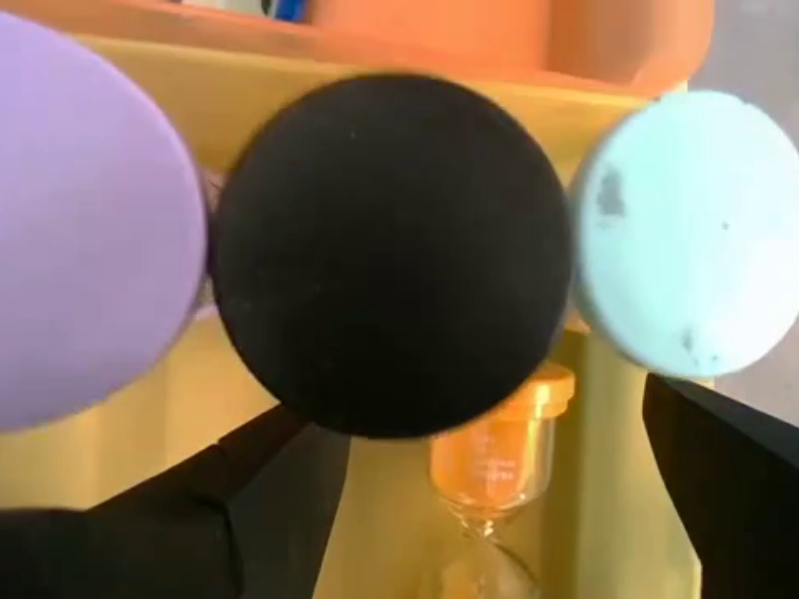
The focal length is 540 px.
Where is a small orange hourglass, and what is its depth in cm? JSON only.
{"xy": [490, 456], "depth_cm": 14.2}
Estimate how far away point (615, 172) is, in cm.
7.4
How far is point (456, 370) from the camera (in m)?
0.067
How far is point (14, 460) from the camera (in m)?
0.140
